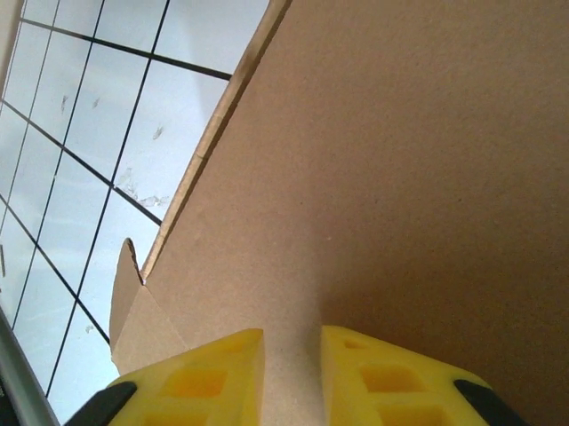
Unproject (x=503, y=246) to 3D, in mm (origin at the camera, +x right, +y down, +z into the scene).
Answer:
(44, 6, 70)

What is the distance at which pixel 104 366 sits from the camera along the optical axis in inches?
9.95

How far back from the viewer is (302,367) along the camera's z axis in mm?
99

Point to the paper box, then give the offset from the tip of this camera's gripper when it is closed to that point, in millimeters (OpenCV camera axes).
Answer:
(400, 177), offset (27, -44, -7)

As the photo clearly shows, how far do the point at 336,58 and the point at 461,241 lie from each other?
62 millimetres

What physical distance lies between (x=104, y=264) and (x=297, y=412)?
216mm

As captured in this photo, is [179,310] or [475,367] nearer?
[475,367]

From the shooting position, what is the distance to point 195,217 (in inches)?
5.19

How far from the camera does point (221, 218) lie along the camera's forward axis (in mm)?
124

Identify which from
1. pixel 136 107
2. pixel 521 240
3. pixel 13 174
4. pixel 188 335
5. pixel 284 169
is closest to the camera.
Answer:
pixel 521 240

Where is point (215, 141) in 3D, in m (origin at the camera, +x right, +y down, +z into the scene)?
(-0.025, -0.028, 0.129)

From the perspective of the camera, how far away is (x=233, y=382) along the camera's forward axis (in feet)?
0.211

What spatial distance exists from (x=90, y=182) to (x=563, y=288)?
1.018 feet

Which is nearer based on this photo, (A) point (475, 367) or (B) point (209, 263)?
(A) point (475, 367)

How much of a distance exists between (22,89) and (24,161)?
0.090m

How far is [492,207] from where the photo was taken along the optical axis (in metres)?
0.072

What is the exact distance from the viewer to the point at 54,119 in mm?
339

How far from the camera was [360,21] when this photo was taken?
0.098 meters
